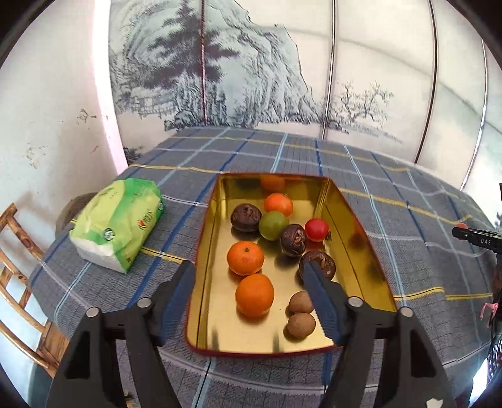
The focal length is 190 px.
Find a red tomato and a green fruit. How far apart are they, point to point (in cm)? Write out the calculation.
Red tomato: pixel (316, 228), depth ≈ 23.1 cm
Green fruit: pixel (272, 222), depth ≈ 22.8 cm
Difference in the image plane ≈ 5.7 cm
Depth difference = 23.1 − 22.8 = 0.3 cm
Distance = √(difference in the image plane² + depth difference²) = √(5.7² + 0.3²) = 5.7 cm
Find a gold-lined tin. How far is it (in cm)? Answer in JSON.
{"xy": [216, 329], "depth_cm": 15.7}
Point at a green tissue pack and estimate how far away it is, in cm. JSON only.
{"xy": [110, 231], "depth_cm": 18.9}
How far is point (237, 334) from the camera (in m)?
0.15
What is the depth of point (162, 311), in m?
0.07
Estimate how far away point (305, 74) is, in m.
0.57
